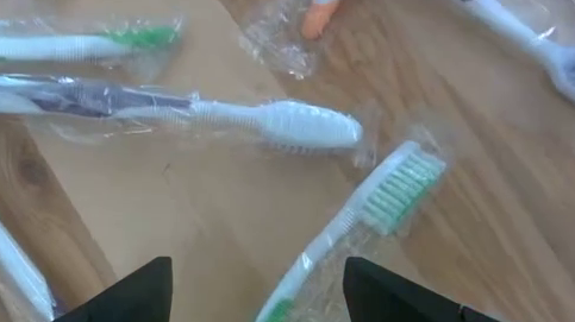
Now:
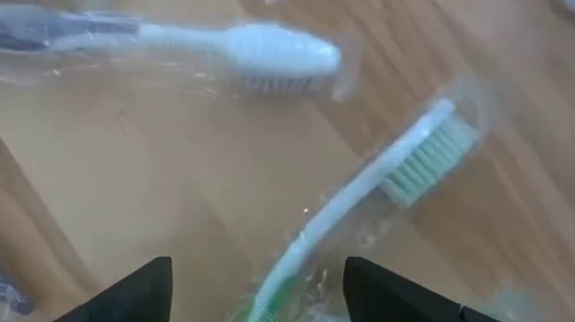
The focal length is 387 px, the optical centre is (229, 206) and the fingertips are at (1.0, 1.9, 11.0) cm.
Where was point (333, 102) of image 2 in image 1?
[355, 168]
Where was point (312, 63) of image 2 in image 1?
[337, 137]
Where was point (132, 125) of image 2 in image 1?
[175, 178]
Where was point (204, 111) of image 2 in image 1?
[238, 169]
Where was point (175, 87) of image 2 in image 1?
[215, 149]
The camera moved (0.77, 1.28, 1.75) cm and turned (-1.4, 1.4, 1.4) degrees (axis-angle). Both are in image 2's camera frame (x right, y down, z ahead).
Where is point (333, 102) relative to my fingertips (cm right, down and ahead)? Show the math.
In image 1: (355, 168)
Lens distortion: small
With the camera's turn undone = (355, 168) rotated by (1.4, -1.4, -1.4) degrees = (344, 156)
Shift in y = 156 − 102 = 54 px
Pixels from centre = 156 − 206 = -50 px
Depth = (focal length × move down − pixels from centre × move ahead) ÷ shift = (387 × 1.28 − (-50) × 1.75) ÷ 54 = (495.36 − (-87.5)) ÷ 54 = 582.86 ÷ 54 = 10.8 cm
Right of the camera = (x − centre x) × depth ÷ focal length = (333 − 229) × 10.8 ÷ 387 = 2.9 cm
Down from the camera = (y − centre y) × depth ÷ focal length = (102 − 206) × 10.8 ÷ 387 = -2.9 cm
From the fingertips = (right, down, depth) − fingertips = (2.9, -2.9, 10.8) − (1.0, 1.9, 11.0) = (1.9, -4.8, -0.2) cm
Is that point where the fingertips would close? no
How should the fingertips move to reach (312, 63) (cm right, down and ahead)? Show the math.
In image 1: (337, 137)
Lens distortion: small
With the camera's turn undone = (337, 137) rotated by (1.4, -1.4, -1.4) degrees = (326, 125)
Shift in y = 125 − 63 = 62 px
Pixels from centre = 125 − 206 = -81 px
Depth = (focal length × move down − pixels from centre × move ahead) ÷ shift = (387 × 1.28 − (-81) × 1.75) ÷ 62 = (495.36 − (-141.75)) ÷ 62 = 637.11 ÷ 62 = 10.3 cm
Right of the camera = (x − centre x) × depth ÷ focal length = (312 − 229) × 10.3 ÷ 387 = 2.2 cm
Down from the camera = (y − centre y) × depth ÷ focal length = (63 − 206) × 10.3 ÷ 387 = -3.8 cm
From the fingertips = (right, down, depth) − fingertips = (2.2, -3.8, 10.3) − (1.0, 1.9, 11.0) = (1.2, -5.7, -0.7) cm
Is that point where the fingertips would close? no
